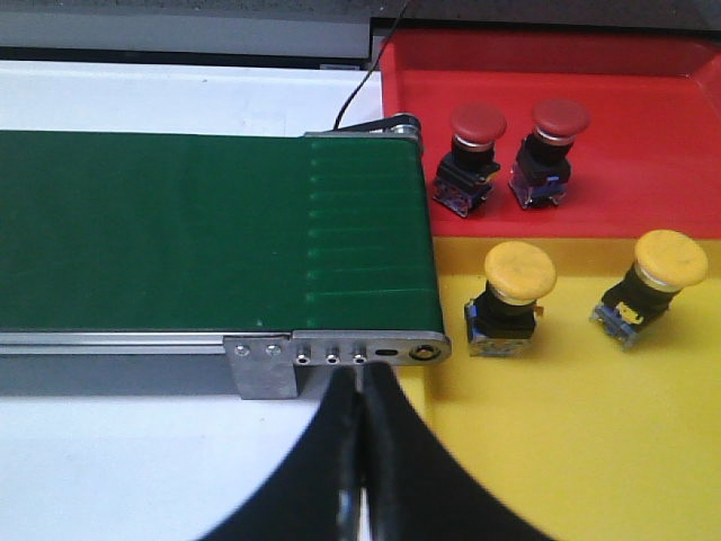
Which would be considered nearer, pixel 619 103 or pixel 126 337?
pixel 126 337

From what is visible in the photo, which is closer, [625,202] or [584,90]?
[625,202]

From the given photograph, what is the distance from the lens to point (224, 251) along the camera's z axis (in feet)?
1.002

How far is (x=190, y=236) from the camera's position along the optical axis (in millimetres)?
311

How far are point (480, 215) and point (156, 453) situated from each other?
0.892 ft

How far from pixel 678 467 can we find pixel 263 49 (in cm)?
47.8

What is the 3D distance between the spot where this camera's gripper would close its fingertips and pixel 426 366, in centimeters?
20.8

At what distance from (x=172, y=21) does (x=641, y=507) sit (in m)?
0.522

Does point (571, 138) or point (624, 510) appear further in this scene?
point (571, 138)

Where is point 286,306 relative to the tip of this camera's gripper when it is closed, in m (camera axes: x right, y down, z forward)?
(-0.041, -0.007, 0.167)

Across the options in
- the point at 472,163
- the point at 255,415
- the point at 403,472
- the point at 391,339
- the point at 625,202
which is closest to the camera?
the point at 403,472

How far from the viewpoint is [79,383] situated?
0.331 m

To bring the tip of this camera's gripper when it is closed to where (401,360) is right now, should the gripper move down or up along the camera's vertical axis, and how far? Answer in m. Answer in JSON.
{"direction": "down", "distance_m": 0.021}

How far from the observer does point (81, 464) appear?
302 mm

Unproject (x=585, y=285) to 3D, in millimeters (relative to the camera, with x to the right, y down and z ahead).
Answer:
(153, 19, 383)

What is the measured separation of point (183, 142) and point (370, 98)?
0.691 ft

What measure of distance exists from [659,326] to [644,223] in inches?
3.46

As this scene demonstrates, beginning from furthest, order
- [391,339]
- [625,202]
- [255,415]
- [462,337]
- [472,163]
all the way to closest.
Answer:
[625,202] → [472,163] → [462,337] → [255,415] → [391,339]

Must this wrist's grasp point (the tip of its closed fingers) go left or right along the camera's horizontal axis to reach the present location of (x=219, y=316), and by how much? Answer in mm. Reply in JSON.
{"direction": "left", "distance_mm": 74}

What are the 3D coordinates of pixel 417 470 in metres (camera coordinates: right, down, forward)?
(0.007, 0.028, 0.075)

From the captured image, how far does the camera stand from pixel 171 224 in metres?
0.316

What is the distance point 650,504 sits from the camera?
293 millimetres

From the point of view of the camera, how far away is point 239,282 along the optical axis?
0.293m

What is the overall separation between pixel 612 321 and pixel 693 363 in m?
0.058

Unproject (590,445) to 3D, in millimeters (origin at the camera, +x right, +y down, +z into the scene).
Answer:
(127, 105, 312)

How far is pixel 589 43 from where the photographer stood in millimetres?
519

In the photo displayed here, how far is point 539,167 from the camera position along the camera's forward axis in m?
0.396
